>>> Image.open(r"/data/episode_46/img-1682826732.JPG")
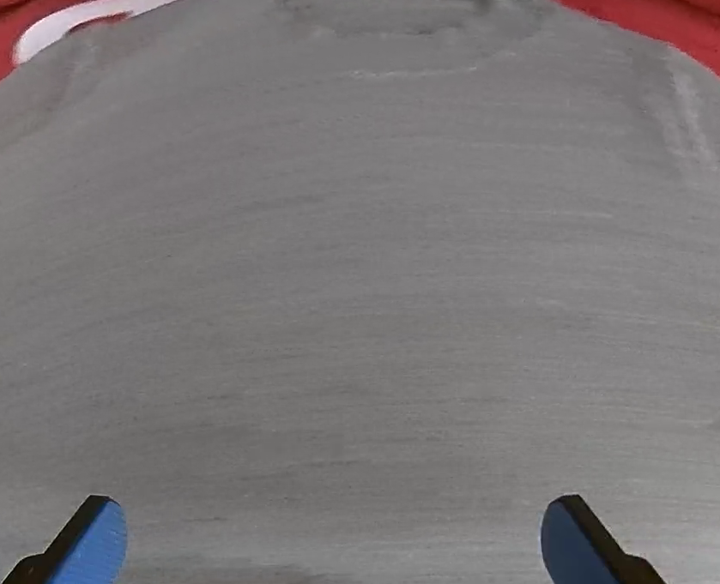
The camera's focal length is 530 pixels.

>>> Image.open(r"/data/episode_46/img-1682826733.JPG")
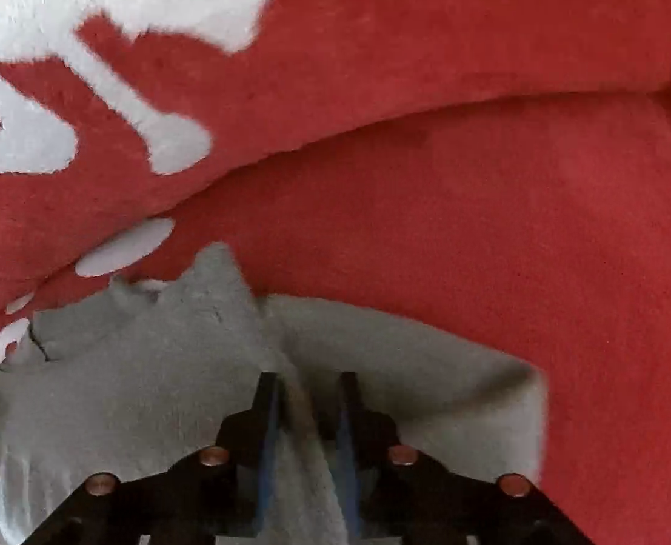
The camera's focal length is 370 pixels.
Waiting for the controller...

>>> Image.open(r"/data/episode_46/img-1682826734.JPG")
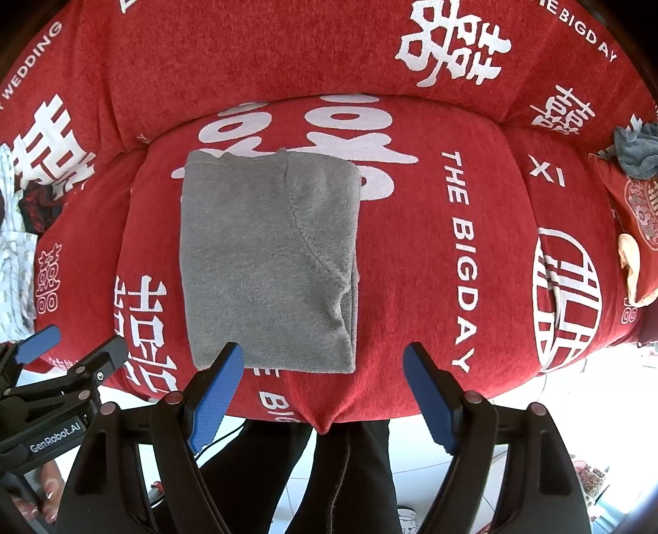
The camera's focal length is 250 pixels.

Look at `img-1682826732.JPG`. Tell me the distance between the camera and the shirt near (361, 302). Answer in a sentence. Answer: The camera depth at the shirt near (361, 302) is 203 mm.
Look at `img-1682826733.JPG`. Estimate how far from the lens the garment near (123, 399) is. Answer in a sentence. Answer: From the lens, the garment near (123, 399) is about 150 mm away.
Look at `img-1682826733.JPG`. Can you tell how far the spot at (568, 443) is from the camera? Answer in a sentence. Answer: The distance between the lens and the spot at (568, 443) is 90 mm.
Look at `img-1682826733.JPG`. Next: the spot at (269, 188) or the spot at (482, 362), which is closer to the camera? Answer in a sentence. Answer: Comparing the spot at (269, 188) with the spot at (482, 362), the nearer to the camera is the spot at (482, 362).
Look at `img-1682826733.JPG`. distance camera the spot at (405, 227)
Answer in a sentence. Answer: The camera is separated from the spot at (405, 227) by 125 mm.
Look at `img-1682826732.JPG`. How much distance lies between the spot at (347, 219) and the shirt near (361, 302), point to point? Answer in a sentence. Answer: The 3D distance between the spot at (347, 219) and the shirt near (361, 302) comes to 36 mm.
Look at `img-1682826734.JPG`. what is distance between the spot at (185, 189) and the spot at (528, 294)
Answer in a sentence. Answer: Between the spot at (185, 189) and the spot at (528, 294), the distance is 533 mm.
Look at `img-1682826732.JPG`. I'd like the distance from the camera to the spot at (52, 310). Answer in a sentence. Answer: The estimated depth of the spot at (52, 310) from the camera is 206 mm.
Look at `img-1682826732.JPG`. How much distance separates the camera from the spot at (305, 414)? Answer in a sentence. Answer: The camera sees the spot at (305, 414) at a depth of 189 mm.
